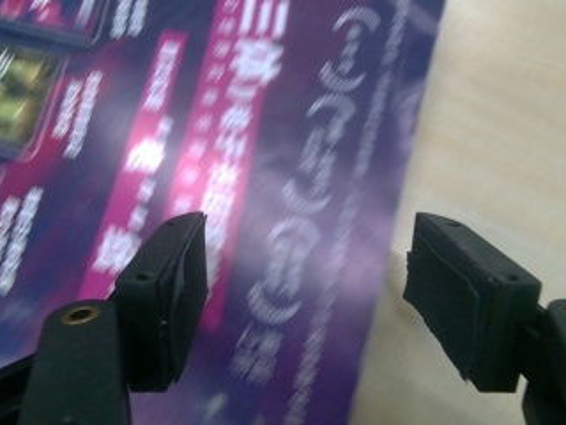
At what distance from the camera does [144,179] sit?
0.123 meters

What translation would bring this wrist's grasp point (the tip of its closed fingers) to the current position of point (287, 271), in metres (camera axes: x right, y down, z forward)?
(-0.005, 0.011, 0.004)

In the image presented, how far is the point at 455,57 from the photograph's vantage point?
14.0cm

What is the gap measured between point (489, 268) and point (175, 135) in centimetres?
10.0

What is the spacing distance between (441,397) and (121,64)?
0.488 ft

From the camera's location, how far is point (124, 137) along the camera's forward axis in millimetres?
128

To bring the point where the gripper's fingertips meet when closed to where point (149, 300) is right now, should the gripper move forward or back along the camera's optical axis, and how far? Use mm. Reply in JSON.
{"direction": "back", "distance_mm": 48}

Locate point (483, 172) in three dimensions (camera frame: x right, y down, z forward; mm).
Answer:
(65, -13, 125)

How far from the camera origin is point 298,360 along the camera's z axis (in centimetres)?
10.8

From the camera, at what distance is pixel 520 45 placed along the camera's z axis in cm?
14.1

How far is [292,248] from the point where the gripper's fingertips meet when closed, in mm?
8

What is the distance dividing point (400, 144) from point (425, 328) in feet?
0.192

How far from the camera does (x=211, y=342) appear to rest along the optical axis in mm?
110

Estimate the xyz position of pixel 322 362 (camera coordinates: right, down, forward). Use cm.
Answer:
(1.1, 4.2, 10.8)

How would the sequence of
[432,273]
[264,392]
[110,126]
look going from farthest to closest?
[110,126]
[264,392]
[432,273]

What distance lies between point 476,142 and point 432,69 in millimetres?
32

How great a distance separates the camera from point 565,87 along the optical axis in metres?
0.135

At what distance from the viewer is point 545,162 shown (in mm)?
126

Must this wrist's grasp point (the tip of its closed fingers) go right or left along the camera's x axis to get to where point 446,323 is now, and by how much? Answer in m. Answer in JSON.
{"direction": "right", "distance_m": 0.027}

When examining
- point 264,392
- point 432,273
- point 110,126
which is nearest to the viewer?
point 432,273

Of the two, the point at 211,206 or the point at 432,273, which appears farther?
the point at 211,206

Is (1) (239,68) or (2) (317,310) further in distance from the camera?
(1) (239,68)

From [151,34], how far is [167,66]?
0.053ft

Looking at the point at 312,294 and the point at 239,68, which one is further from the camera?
the point at 239,68

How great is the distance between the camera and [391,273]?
0.116 meters

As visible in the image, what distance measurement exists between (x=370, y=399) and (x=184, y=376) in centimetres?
5.2

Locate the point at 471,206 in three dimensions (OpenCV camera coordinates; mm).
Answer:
(59, -2, 122)
